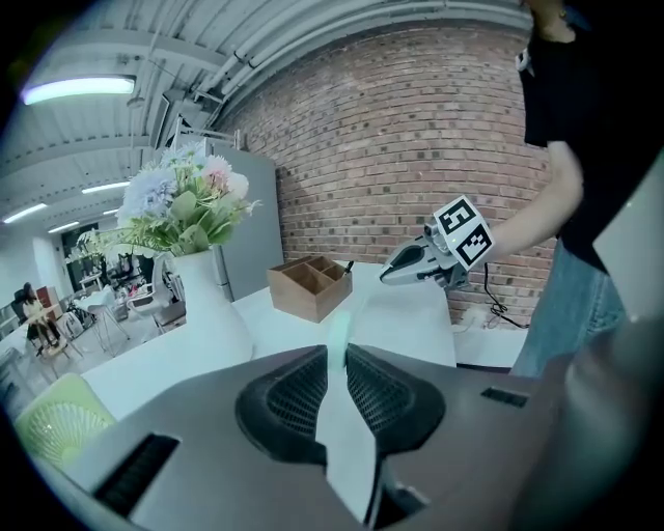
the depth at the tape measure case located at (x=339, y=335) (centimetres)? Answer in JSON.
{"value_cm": 11.5}

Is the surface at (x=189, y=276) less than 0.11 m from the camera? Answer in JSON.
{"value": false}

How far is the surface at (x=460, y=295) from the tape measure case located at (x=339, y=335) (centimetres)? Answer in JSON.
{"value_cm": 95.9}

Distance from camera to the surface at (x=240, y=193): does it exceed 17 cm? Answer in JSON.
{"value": true}

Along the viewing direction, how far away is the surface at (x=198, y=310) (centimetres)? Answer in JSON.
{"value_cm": 17.1}

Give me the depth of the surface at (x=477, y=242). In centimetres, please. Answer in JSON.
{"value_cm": 17.5}

